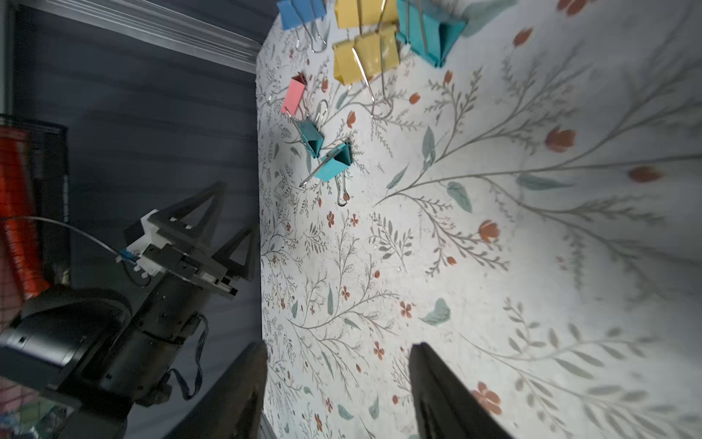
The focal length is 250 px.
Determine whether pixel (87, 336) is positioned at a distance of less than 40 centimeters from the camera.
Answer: Yes
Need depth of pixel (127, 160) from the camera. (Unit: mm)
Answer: ~436 millimeters
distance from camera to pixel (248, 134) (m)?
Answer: ~0.555 meters
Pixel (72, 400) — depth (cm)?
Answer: ~20.5 centimeters
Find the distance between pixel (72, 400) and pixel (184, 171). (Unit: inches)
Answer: ~14.5 inches
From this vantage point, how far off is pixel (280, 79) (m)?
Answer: ~0.422 meters
